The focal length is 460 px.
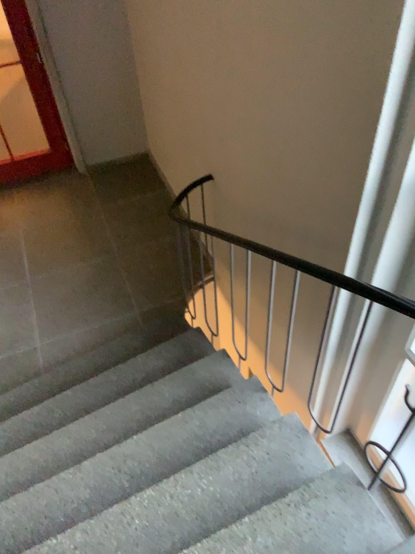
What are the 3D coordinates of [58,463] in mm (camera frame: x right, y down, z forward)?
(-704, 911, 2199)

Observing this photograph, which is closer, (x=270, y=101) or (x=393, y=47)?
(x=393, y=47)

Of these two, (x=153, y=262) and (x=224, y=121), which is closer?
(x=224, y=121)

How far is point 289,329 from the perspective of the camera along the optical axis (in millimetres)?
2434

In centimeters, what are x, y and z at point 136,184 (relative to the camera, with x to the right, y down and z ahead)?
(-70, -86, 457)

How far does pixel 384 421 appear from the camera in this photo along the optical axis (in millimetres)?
2561

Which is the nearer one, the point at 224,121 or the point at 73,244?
the point at 224,121

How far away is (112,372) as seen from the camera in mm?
2797

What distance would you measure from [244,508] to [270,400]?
538 millimetres

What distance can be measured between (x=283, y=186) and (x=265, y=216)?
0.32m

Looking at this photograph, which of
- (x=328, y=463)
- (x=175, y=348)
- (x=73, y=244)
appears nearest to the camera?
(x=328, y=463)

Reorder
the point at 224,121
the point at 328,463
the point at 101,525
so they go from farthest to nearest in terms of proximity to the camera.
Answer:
the point at 224,121 → the point at 328,463 → the point at 101,525

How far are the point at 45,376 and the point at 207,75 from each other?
6.85 ft

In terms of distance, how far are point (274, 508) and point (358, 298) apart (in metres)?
0.85

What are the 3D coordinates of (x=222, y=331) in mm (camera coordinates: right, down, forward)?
(92, 343, 2648)

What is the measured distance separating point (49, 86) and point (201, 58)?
2227 mm

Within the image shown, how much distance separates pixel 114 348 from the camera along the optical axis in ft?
10.2

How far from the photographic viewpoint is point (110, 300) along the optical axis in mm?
3533

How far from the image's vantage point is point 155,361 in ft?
9.24

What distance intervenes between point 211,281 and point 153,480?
1016 mm

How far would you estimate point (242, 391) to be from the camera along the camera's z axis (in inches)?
92.0

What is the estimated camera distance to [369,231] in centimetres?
162

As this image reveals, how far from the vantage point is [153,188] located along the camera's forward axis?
452cm
